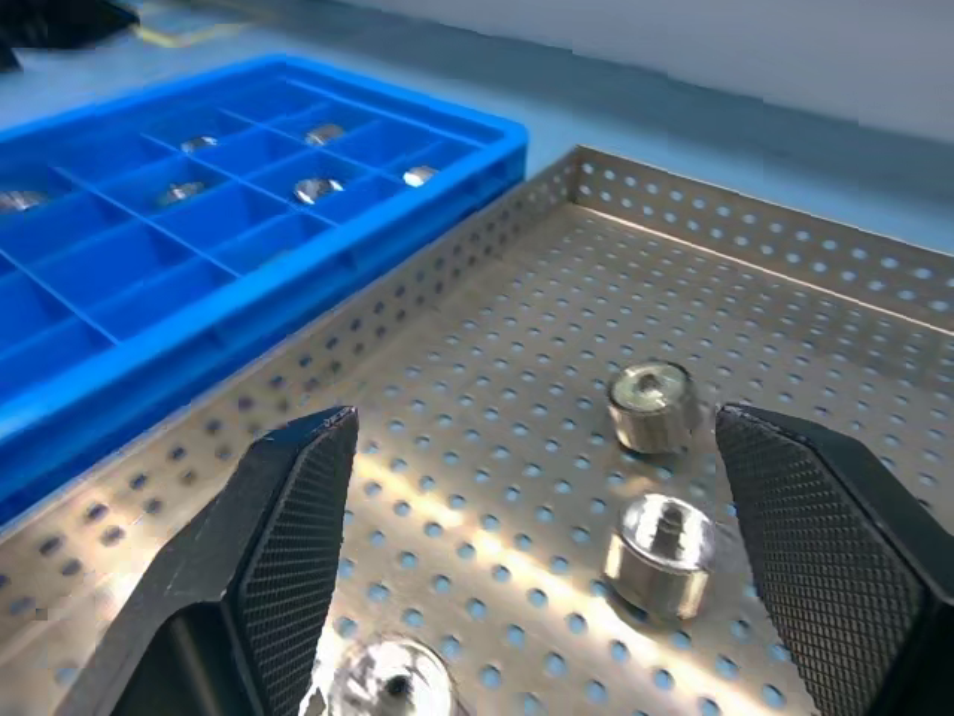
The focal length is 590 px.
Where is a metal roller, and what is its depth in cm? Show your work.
Position in the image: (653, 403)
Edge pixels: (645, 363), (663, 452)
Size in the image = √((663 − 645)² + (452 − 363)²) = 91 px
True size ≈ 3.9 cm
Distance from the camera = focal length × true size ÷ size in the image = 590 × 3.9 ÷ 91 = 25.3 cm
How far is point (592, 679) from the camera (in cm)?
18.6
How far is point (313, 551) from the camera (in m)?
0.078
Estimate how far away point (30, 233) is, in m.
0.322
